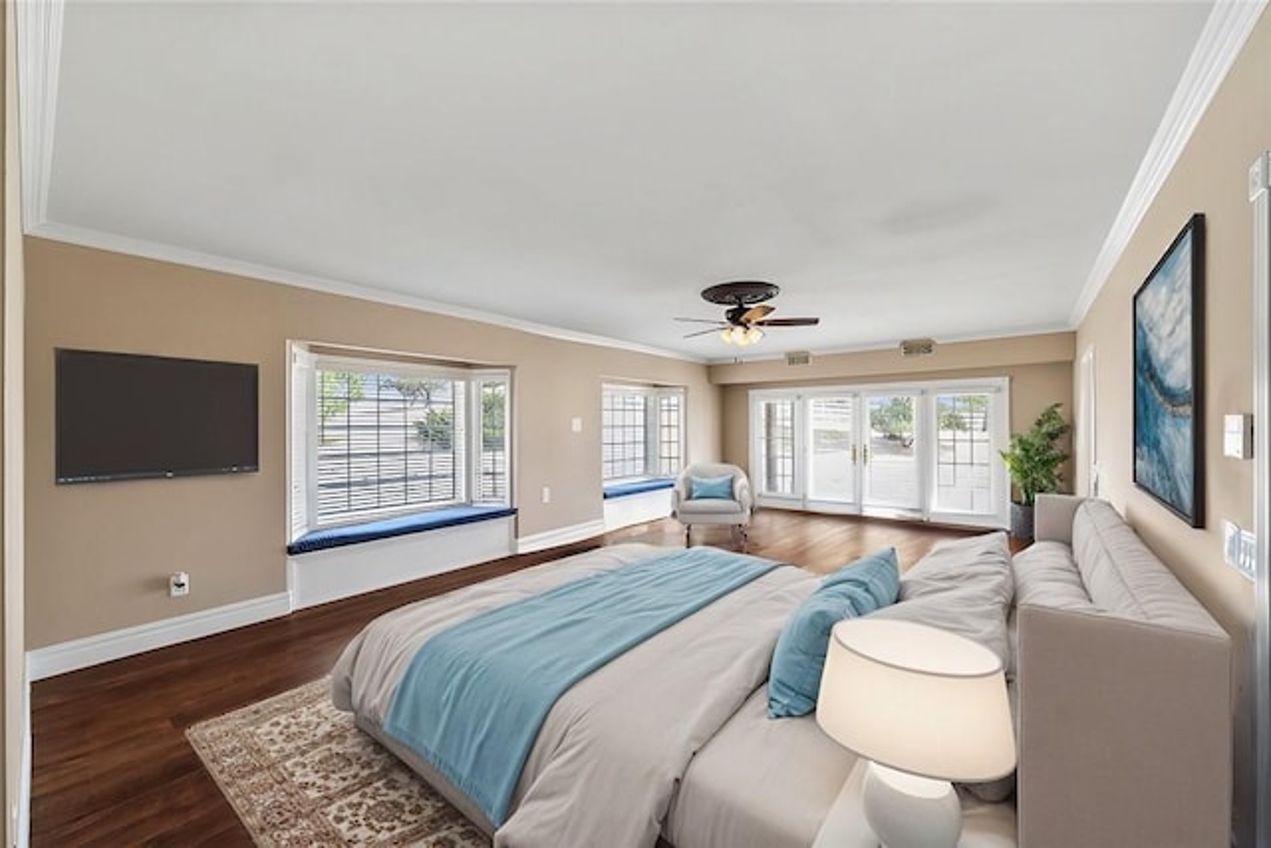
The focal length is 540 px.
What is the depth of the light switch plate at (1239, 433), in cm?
133.4
